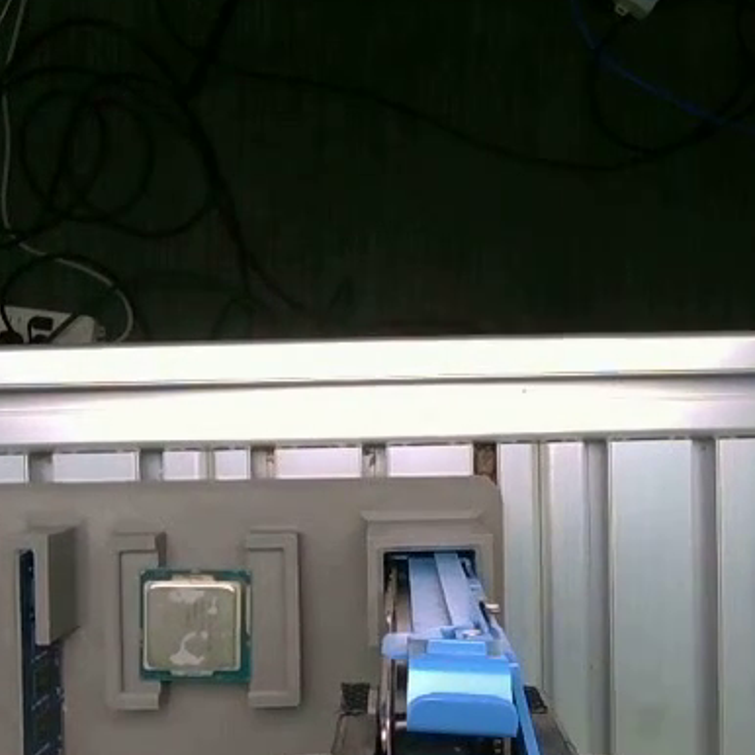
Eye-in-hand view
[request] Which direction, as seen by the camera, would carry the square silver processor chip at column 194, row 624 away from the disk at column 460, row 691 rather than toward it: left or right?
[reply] left
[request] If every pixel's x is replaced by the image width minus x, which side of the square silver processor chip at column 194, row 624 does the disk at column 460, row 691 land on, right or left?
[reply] left
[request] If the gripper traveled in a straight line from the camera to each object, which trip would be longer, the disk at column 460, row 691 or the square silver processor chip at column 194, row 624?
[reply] the square silver processor chip
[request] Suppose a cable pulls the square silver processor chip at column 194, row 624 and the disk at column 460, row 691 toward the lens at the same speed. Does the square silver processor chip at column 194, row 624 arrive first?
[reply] no
